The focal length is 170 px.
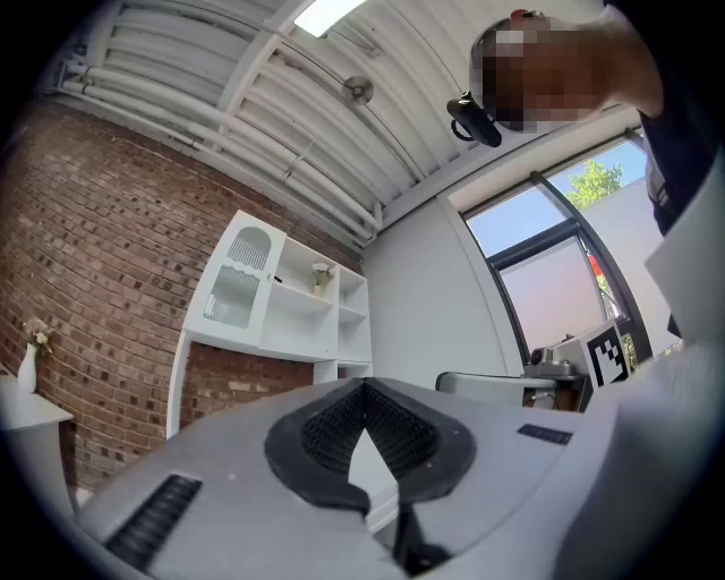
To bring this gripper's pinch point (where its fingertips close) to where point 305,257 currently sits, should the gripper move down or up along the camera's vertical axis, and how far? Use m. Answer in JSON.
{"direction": "up", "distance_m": 0.270}

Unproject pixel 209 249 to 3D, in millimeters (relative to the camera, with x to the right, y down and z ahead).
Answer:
(-993, -254, 863)

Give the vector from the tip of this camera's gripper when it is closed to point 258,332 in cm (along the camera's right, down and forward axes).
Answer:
(-45.7, 13.2, 54.4)

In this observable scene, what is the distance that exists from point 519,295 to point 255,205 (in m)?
2.31

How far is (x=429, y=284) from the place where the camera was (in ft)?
4.43

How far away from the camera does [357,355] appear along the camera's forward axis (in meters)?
1.17

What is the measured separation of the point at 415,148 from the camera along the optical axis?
1.40m

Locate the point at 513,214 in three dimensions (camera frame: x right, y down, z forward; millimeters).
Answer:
(1436, -717, 1252)

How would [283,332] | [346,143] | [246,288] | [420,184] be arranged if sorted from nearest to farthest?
[246,288]
[283,332]
[346,143]
[420,184]

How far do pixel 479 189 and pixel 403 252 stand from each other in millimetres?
1052

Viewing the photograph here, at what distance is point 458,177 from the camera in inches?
55.79

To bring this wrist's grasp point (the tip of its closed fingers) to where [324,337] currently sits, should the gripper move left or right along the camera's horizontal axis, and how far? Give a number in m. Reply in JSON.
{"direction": "left", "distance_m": 0.250}

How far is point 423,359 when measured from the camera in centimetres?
115.4

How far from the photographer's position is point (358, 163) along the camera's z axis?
1.52 m

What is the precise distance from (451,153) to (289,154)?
157.5 centimetres

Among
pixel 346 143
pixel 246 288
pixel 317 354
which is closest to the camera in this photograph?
pixel 246 288

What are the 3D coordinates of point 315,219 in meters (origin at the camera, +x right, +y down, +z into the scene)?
(-0.500, -0.726, 1.662)

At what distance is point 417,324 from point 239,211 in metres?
1.41

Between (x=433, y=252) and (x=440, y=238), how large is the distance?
0.15m

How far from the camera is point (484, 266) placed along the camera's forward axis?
107.3 centimetres

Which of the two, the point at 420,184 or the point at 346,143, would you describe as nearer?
the point at 346,143

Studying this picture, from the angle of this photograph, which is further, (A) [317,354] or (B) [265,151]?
(B) [265,151]

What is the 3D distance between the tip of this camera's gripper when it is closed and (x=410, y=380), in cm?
125.7

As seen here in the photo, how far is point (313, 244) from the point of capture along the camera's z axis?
62.68 inches

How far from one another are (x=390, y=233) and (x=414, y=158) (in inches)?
34.25

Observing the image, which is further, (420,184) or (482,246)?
(420,184)

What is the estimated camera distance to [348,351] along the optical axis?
123.5cm
